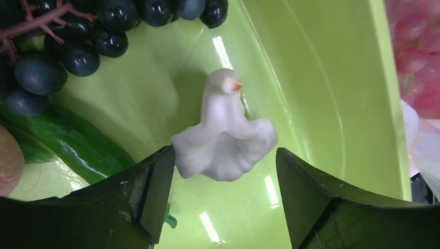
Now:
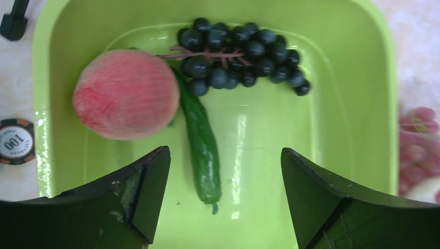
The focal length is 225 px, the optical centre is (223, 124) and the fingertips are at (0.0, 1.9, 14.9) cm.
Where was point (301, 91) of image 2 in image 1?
[214, 19]
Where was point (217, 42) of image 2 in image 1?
out of view
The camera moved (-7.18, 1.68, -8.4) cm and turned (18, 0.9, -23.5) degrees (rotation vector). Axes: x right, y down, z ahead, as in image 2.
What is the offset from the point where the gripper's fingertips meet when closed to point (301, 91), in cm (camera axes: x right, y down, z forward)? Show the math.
Match in image 1: (214, 19)
Lens distortion: small
With the camera's turn undone = (214, 19) rotated by (-18, -0.9, 23.5) degrees = (237, 98)
Disparity in x = 237 - 301 = -64 px
Pixels from centre = 237 - 223 = 14 px
Depth = (focal length * move right - pixels from centre * move ahead) / disparity = (225 * (-7.18) - 14 * (-8.4)) / (-64) = (-1615.5 - (-117.6)) / (-64) = -1497.9 / (-64) = 23.4 cm
Right of the camera = (x - centre x) * depth / focal length = (301 - 223) * 23.4 / 225 = 8.1 cm
Down from the camera = (y - centre y) * depth / focal length = (91 - 124) * 23.4 / 225 = -3.4 cm
From the fingertips = (right, down, depth) - fingertips = (8.1, -3.4, 23.4) - (0.0, 1.9, 14.9) = (8.1, -5.3, 8.5) cm
Between the fingers? no
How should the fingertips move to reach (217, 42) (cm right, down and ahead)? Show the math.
Match in image 1: out of view, so can't triangulate
Depth ~ 19.4 cm
Right of the camera = (x - centre x) * depth / focal length = (217 - 223) * 19.4 / 225 = -0.5 cm
Down from the camera = (y - centre y) * depth / focal length = (42 - 124) * 19.4 / 225 = -7.1 cm
From the fingertips = (right, down, depth) - fingertips = (-0.5, -7.1, 19.4) - (0.0, 1.9, 14.9) = (-0.5, -9.0, 4.5) cm
Between the fingers? no
